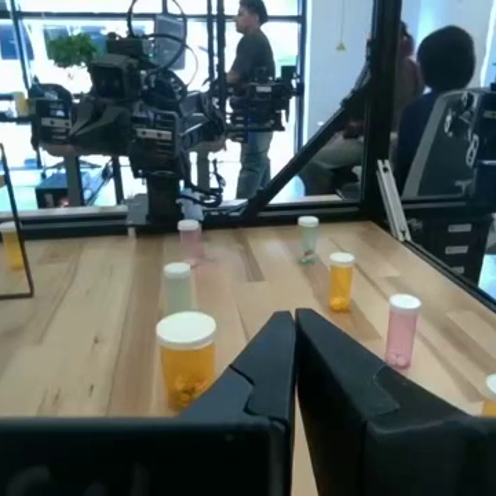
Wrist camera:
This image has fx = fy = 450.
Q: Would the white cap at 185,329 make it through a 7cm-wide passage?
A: Yes
